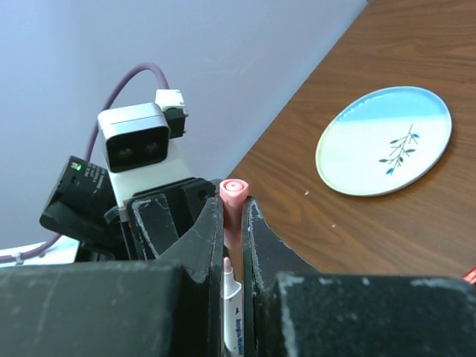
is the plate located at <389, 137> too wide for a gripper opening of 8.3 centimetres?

yes

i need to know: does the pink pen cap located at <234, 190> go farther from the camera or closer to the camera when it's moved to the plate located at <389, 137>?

farther

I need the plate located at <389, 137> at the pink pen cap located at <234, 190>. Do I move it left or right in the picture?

left

